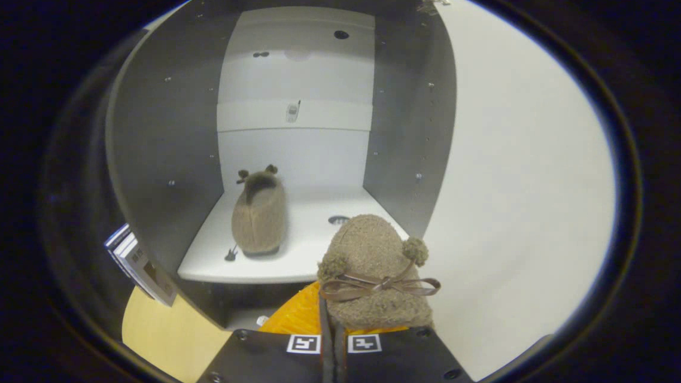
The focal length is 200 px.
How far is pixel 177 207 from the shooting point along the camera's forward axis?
19.0 cm

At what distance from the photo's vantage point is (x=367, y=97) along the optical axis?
1.302 ft

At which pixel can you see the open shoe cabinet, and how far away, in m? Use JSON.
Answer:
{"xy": [174, 163], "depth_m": 0.185}

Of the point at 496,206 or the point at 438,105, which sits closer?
the point at 496,206

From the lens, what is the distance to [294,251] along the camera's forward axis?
22.4 cm

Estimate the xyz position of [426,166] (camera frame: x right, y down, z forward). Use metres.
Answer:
(0.113, -0.039, 0.238)

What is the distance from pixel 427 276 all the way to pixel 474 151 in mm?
183

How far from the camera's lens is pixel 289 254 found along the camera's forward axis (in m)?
0.22

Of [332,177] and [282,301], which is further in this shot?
[332,177]

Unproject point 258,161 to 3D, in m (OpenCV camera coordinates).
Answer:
(-0.182, -0.078, 0.407)

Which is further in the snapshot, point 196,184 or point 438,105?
point 196,184

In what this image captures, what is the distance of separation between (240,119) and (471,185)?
0.42m

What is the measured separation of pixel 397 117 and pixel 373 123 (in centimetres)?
10.3

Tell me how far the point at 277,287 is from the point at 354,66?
589 millimetres

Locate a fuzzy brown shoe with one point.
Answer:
[374, 264]

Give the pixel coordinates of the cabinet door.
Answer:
(520,179)

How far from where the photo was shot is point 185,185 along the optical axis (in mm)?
217

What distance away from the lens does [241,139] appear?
1.227 feet

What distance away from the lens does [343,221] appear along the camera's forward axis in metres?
0.31

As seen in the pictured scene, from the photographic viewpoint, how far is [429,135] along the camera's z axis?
229 millimetres
